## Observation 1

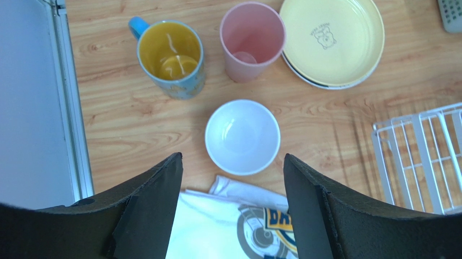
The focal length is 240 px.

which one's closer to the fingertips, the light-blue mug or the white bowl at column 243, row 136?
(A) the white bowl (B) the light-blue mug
A

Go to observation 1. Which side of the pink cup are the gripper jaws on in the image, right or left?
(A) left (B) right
A

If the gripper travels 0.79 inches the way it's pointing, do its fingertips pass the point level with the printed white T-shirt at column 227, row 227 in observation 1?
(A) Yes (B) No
B

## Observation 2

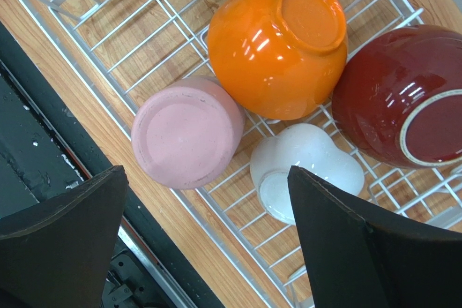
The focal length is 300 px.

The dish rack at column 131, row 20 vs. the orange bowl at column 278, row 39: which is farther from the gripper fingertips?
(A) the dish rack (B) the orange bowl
A

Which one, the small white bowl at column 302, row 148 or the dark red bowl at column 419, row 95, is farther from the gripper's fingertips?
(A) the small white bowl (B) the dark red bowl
B

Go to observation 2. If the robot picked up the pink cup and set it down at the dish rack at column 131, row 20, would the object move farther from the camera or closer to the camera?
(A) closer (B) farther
B

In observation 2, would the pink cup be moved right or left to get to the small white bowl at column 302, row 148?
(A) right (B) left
A

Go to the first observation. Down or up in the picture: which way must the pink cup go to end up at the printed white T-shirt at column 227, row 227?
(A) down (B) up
A

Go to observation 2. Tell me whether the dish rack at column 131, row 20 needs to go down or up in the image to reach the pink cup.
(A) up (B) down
B

